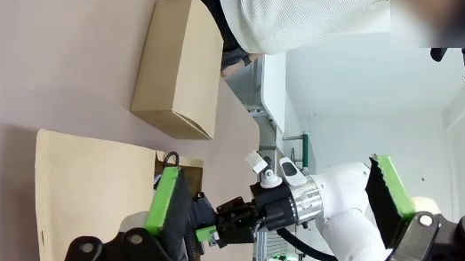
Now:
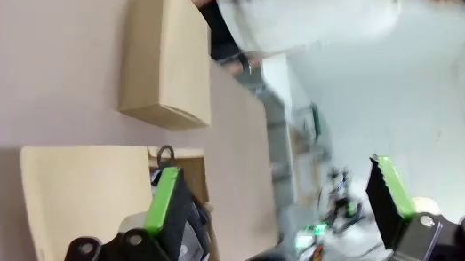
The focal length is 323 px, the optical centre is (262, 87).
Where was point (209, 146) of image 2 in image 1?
[209, 158]
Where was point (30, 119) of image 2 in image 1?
[45, 104]
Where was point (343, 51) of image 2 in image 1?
[340, 85]
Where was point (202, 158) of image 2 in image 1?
[201, 169]
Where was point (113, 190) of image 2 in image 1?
[119, 187]
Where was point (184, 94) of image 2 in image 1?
[194, 105]
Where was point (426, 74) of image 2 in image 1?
[418, 118]
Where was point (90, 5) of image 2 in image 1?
[117, 3]
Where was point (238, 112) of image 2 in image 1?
[236, 130]
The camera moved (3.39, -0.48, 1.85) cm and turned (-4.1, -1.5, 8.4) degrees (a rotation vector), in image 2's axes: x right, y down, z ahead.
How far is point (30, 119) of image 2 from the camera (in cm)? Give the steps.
Same point in image 1: (45, 104)
Lens distortion: too large to triangulate
Estimated depth ~ 33.8 cm
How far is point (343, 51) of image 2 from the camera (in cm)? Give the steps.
Same point in image 1: (340, 85)
Lens distortion: small
With the camera's turn undone = (340, 85) rotated by (4.1, 1.5, -8.4) degrees = (346, 50)
Shift in x = 346 - 343 = 3 px, too small to triangulate
Estimated depth ~ 339.8 cm
